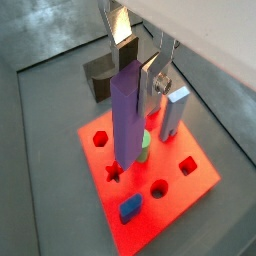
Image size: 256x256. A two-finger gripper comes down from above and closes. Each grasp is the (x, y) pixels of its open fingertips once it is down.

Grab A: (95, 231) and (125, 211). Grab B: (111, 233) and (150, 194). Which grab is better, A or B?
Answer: B

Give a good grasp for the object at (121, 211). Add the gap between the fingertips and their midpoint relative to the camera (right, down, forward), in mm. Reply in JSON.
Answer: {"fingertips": [[125, 197], [135, 224]], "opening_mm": 37, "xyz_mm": [10, 107, 273]}

